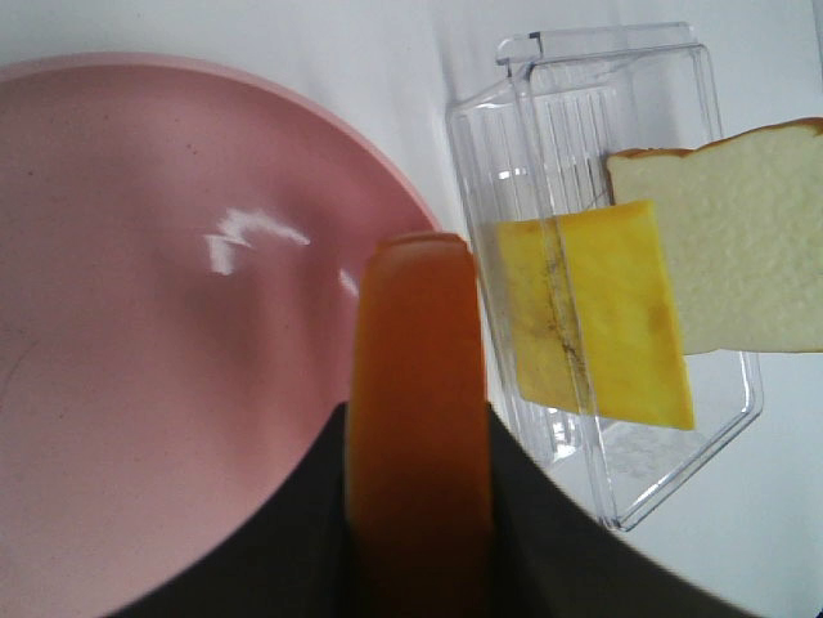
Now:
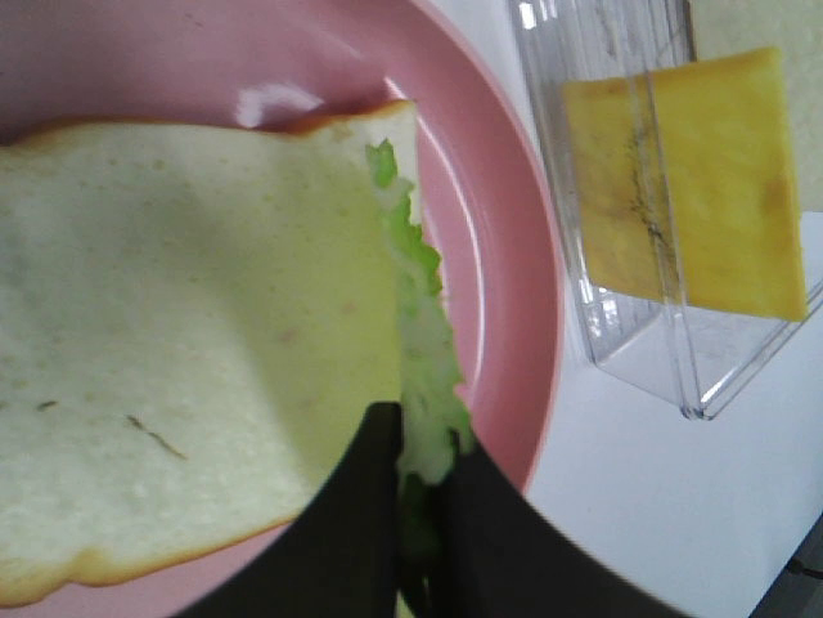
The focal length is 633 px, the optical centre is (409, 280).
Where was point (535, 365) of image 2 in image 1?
hidden
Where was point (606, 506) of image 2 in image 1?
out of view
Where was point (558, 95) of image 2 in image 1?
[493, 233]
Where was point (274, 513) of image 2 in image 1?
hidden
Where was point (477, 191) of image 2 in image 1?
hidden
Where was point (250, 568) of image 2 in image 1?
on the gripper
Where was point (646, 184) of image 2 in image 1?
[559, 306]
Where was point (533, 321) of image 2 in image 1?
hidden
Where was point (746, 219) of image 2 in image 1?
[638, 337]
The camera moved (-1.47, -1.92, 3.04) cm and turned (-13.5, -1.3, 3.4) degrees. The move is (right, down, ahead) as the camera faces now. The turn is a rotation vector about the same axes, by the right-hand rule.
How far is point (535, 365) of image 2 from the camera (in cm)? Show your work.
Match in image 1: hidden, so can't triangulate
Estimated depth ≈ 21.5 cm
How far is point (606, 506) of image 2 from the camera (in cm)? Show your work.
Match in image 1: out of view, so can't triangulate
Estimated depth ≈ 29.8 cm
